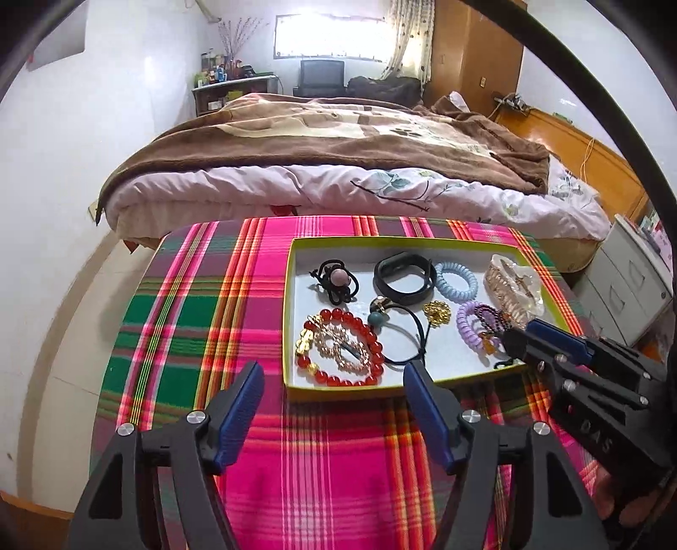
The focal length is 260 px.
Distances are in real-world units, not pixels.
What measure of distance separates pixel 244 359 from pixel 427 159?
772 mm

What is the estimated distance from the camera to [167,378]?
17.7 cm

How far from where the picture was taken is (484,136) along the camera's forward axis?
1139mm

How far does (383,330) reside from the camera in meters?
0.22

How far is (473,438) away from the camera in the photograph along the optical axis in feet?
0.21

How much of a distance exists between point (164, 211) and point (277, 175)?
0.998 feet

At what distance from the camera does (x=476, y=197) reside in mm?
569

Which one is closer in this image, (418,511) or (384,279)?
(418,511)

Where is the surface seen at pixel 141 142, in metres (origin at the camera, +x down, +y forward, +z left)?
(-1.018, 1.130, 1.288)

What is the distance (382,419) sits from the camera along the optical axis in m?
0.17

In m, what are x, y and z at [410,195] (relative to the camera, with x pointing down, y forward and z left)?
(-0.234, 0.558, -0.173)

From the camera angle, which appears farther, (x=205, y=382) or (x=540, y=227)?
(x=540, y=227)

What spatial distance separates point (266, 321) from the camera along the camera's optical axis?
0.22 meters

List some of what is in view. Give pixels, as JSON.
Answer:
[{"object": "overexposed window", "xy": [334, 36]}]

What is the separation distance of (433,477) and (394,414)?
0.06 m

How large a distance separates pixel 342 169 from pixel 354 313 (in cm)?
45.7

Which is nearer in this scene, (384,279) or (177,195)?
(384,279)

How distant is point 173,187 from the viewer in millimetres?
494
